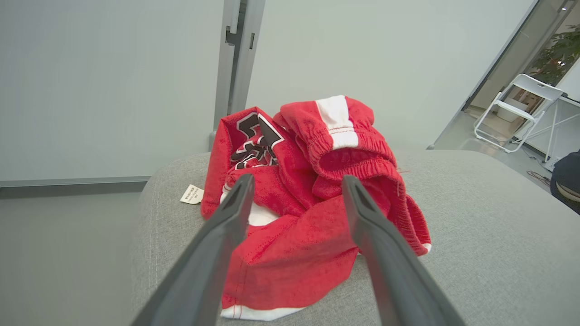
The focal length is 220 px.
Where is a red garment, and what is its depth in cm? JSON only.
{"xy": [301, 272], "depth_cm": 18.5}
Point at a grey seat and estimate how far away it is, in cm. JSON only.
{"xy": [502, 261], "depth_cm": 32.1}
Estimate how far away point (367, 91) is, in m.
0.733
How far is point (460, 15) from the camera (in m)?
0.669
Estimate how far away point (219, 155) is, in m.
0.249
